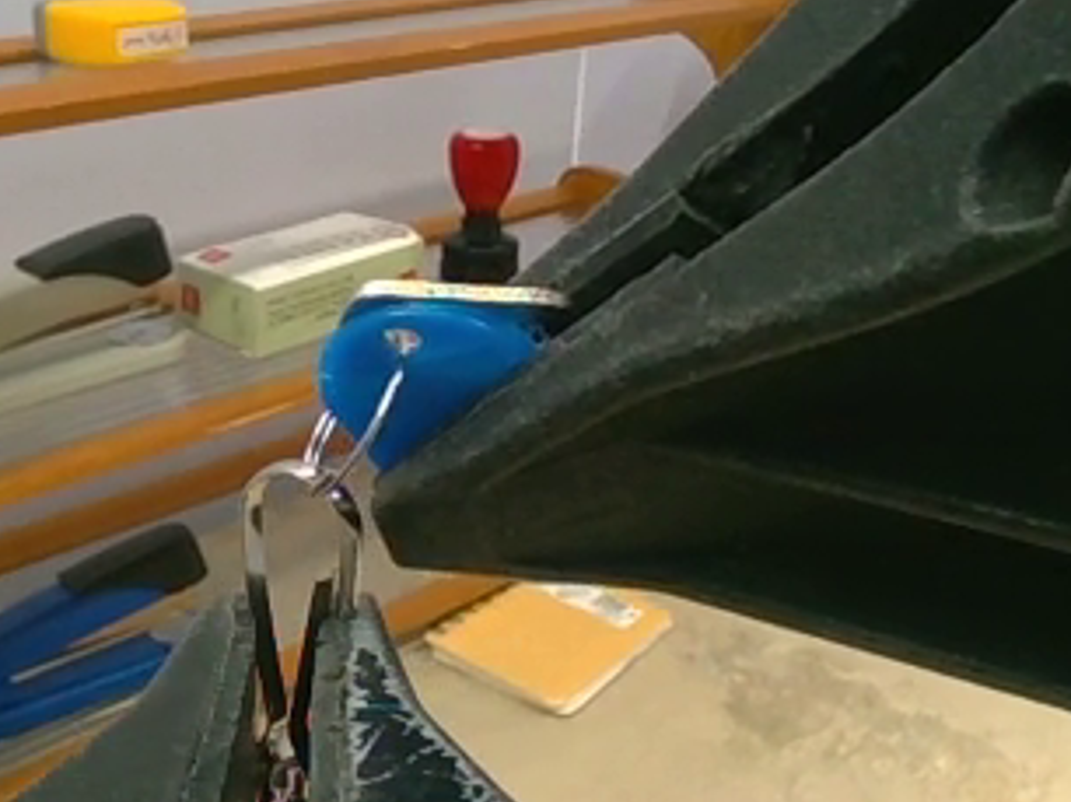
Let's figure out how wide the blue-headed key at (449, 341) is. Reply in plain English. About 0.013m, judging by the image.
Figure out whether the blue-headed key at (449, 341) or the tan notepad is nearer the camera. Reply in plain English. Pretty sure it's the blue-headed key.
